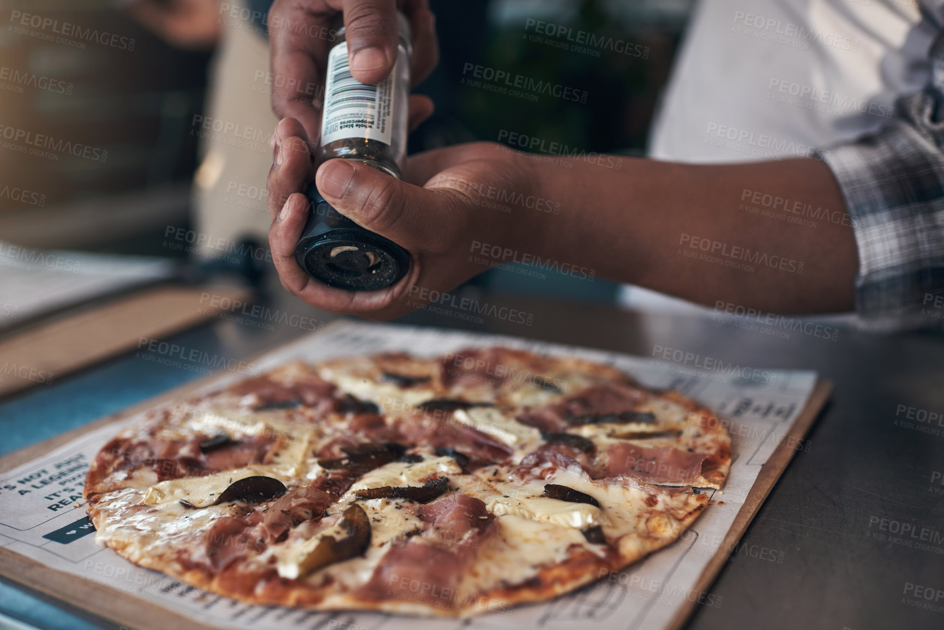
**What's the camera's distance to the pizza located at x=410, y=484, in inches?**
around 17.1 in

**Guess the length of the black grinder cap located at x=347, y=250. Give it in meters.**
around 0.046 m

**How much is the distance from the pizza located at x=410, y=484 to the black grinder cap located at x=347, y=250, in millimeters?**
around 108 mm

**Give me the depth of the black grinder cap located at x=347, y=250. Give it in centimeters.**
around 41.6 cm

